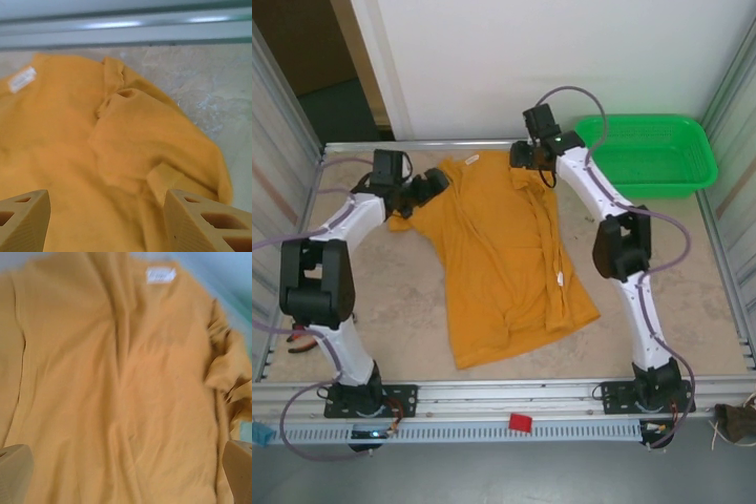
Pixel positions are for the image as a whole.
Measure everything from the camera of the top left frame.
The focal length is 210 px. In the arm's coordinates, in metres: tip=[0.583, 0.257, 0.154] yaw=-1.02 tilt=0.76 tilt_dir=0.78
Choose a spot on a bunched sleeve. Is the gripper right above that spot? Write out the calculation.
Bunched sleeve: at (149, 136)
Going straight down, the gripper lands at: (132, 190)
Gap right in the picture ≈ 0.018 m
Gap up in the picture ≈ 0.046 m
Picture right, in the arm's axes = (cos(yaw), sin(yaw)) = (cos(-1.02), sin(-1.02)) = (0.523, -0.852)
Picture up, in the arm's axes = (-sin(yaw), cos(yaw)) = (0.852, 0.523)
Move = gap right * picture right + gap up * picture up = 0.018 * (0.523, -0.852) + 0.046 * (0.852, 0.523) = (0.049, 0.009) m
New position = tip + move = (0.583, 0.257) + (0.049, 0.009) = (0.632, 0.266) m
Length of the move = sqrt(0.049^2 + 0.009^2) = 0.050 m
Lined up (within 0.02 m)? 0.050 >= 0.02, so no
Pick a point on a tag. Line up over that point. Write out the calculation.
Tag: at (23, 79)
Going straight down, the gripper lands at: (132, 190)
Gap right in the picture ≈ -0.145 m
Gap up in the picture ≈ 0.142 m
Picture right, in the arm's axes = (cos(yaw), sin(yaw)) = (cos(-1.02), sin(-1.02)) = (0.523, -0.852)
Picture up, in the arm's axes = (-sin(yaw), cos(yaw)) = (0.852, 0.523)
Move = gap right * picture right + gap up * picture up = -0.145 * (0.523, -0.852) + 0.142 * (0.852, 0.523) = (0.045, 0.198) m
New position = tip + move = (0.583, 0.257) + (0.045, 0.198) = (0.628, 0.455) m
Length of the move = sqrt(0.045^2 + 0.198^2) = 0.203 m
Lined up to begin with (within 0.02 m)? 0.203 >= 0.02, so no
